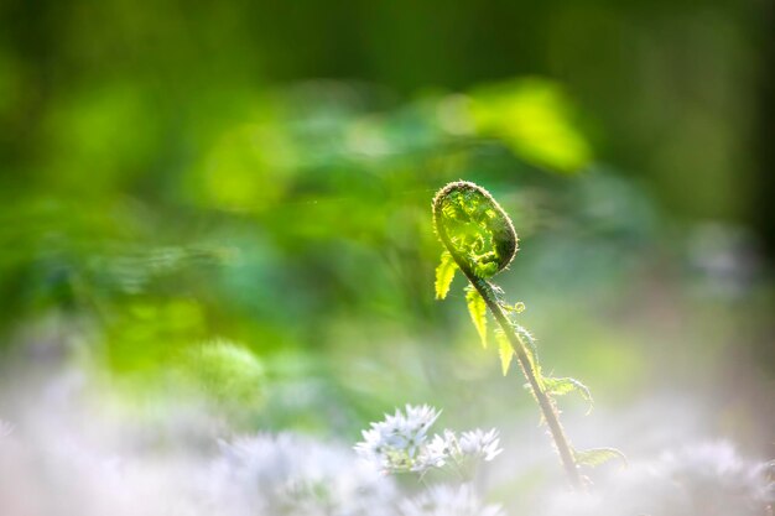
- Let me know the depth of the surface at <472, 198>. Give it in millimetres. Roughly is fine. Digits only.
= 600
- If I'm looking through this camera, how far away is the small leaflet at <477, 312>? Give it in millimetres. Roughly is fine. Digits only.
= 621
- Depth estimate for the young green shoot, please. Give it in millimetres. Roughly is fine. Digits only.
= 599
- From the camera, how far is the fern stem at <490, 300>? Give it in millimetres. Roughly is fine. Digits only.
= 587
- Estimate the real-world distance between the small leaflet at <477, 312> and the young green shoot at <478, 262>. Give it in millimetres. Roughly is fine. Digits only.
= 30
